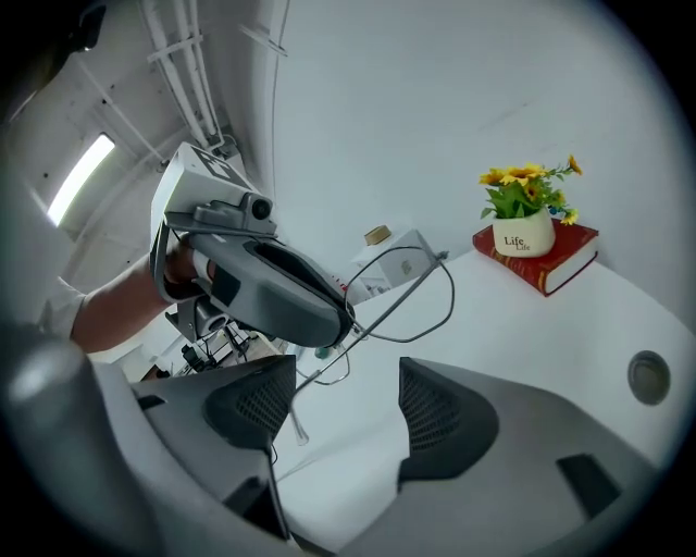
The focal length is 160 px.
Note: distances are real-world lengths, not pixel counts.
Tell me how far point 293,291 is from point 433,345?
0.954ft

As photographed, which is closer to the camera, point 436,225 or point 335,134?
point 436,225

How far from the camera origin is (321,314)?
0.094 meters

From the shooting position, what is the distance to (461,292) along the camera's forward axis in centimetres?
33.5

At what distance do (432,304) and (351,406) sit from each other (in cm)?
28.8

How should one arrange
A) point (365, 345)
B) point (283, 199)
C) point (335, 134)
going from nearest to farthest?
point (365, 345), point (335, 134), point (283, 199)

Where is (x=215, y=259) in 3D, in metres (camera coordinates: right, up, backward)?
(-0.088, 0.012, -0.092)

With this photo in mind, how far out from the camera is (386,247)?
72.3cm

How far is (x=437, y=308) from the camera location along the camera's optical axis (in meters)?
0.347

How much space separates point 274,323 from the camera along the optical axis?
0.093 m

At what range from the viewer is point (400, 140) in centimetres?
52.0

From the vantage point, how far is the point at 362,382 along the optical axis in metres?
0.300

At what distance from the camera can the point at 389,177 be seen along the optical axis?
0.693 meters

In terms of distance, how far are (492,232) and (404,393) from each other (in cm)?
49.6

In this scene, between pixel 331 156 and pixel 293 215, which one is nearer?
pixel 331 156

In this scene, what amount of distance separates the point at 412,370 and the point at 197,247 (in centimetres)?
15.6

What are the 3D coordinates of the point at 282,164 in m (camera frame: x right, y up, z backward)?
(-0.723, 1.258, -1.544)

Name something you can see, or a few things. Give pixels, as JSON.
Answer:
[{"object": "glasses", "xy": [359, 332]}]
